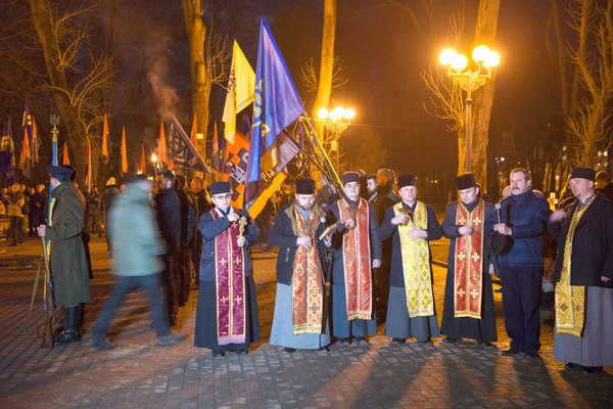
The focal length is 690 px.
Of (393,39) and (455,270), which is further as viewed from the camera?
(393,39)

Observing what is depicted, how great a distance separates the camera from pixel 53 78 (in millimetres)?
20391

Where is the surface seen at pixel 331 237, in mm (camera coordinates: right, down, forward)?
(286, 379, 7934)

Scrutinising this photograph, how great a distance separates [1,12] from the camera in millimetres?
23297

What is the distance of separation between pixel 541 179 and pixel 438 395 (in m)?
45.8

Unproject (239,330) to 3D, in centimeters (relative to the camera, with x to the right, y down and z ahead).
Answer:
(-73, 139, 762)

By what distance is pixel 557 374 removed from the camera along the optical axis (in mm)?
6957

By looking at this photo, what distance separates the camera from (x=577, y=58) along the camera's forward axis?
90.3 ft

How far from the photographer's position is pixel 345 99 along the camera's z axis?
175 feet

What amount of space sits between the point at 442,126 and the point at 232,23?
1041 inches

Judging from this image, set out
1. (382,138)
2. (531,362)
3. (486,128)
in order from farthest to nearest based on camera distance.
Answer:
1. (382,138)
2. (486,128)
3. (531,362)

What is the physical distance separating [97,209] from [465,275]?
65.5 feet

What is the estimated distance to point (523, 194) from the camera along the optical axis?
7.77m

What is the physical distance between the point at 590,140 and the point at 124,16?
21.5 metres

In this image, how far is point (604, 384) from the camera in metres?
6.65

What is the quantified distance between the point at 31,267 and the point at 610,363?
13.2m

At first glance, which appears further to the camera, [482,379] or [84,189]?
[84,189]

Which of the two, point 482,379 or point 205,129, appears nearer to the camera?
point 482,379

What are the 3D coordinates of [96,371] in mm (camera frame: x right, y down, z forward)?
(-2135, 1698, 7059)

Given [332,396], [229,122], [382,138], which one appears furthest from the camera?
[382,138]

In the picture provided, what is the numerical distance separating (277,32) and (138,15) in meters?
14.1

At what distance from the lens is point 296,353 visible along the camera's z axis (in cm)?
780

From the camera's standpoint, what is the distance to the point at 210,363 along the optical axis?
24.2ft
